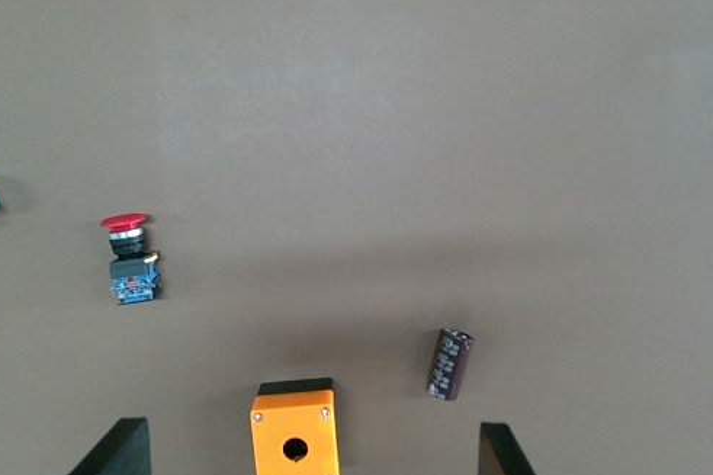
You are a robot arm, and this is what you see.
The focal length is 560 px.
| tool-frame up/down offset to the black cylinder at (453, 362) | down 103 millimetres |
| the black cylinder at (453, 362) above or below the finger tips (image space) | above |
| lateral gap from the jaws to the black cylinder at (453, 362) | right 104 millimetres |
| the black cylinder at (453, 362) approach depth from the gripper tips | 347 millimetres |
